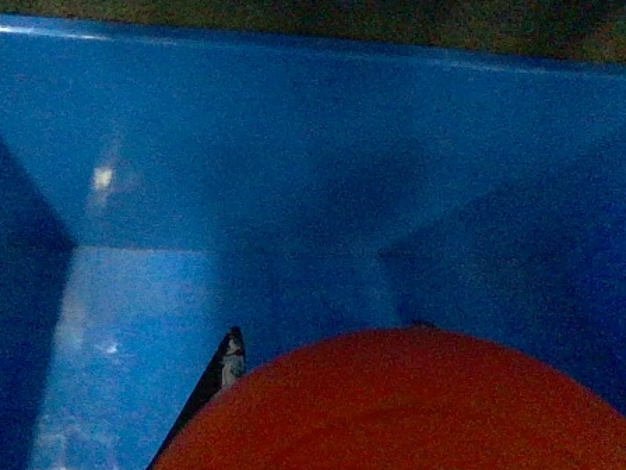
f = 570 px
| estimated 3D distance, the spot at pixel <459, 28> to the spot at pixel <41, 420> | 323 millimetres |
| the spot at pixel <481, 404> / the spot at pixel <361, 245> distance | 343 millimetres |
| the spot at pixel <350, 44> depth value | 308 millimetres |
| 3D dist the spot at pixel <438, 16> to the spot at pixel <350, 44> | 55 millimetres |
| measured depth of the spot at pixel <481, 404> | 80 millimetres |
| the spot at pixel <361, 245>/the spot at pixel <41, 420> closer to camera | The spot at pixel <41, 420> |
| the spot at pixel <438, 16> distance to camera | 321 millimetres |
